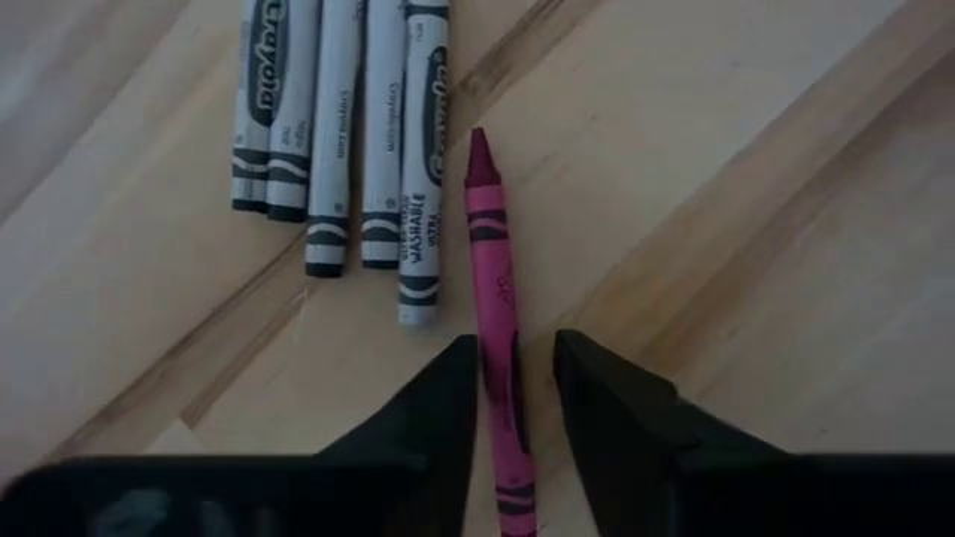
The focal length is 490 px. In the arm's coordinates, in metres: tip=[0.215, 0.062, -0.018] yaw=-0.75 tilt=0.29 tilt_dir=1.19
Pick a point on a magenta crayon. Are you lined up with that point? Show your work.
Magenta crayon: at (490, 255)
Where the gripper would land: (525, 357)
Offset right in the picture ≈ -0.007 m
Offset up in the picture ≈ 0.024 m
Picture right, in the arm's axes = (cos(yaw), sin(yaw)) = (cos(-0.75), sin(-0.75)) = (0.732, -0.682)
Picture up, in the arm's axes = (-sin(yaw), cos(yaw)) = (0.682, 0.732)
Move = offset right × picture right + offset up × picture up = -0.007 × (0.732, -0.682) + 0.024 × (0.682, 0.732) = (0.011, 0.022) m
New position = tip + move = (0.215, 0.062) + (0.011, 0.022) = (0.226, 0.084) m
Distance to move = √(0.011² + 0.022²) = 0.025 m
Lined up (within 0.02 m)? 0.025 ≥ 0.02, so no
